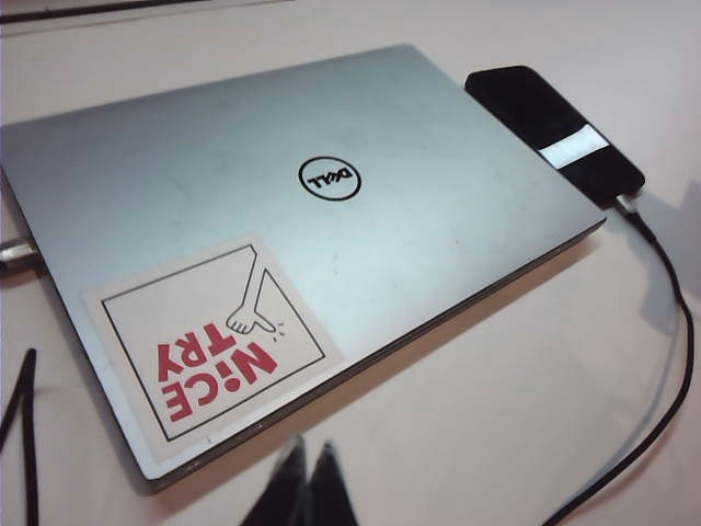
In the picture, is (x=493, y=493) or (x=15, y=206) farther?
(x=15, y=206)

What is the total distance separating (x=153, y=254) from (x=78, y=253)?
0.113ft

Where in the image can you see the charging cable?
[689, 342]

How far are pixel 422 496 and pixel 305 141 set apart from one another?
22.5 cm

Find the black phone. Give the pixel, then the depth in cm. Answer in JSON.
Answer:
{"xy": [553, 132], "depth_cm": 41.5}

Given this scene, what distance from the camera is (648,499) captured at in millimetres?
248

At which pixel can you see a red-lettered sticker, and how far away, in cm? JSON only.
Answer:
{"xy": [214, 341], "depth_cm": 23.2}

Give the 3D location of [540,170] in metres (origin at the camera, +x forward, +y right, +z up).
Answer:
(0.367, 0.133, 0.069)

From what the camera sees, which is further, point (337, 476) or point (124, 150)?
point (124, 150)

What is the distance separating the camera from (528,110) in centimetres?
42.9

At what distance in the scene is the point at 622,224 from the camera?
378mm

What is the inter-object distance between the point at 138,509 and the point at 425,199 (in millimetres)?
227

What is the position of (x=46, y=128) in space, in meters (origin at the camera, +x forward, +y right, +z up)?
(0.292, -0.183, 0.079)

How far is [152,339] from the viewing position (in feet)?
0.743

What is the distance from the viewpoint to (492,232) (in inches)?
12.45

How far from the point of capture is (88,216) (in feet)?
0.854

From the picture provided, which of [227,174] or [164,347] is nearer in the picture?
[164,347]

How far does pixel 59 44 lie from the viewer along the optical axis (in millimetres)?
374

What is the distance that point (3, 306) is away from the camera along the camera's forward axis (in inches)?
9.56

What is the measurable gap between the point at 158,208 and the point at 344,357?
0.132m

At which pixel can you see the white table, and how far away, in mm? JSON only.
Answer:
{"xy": [482, 385], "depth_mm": 268}
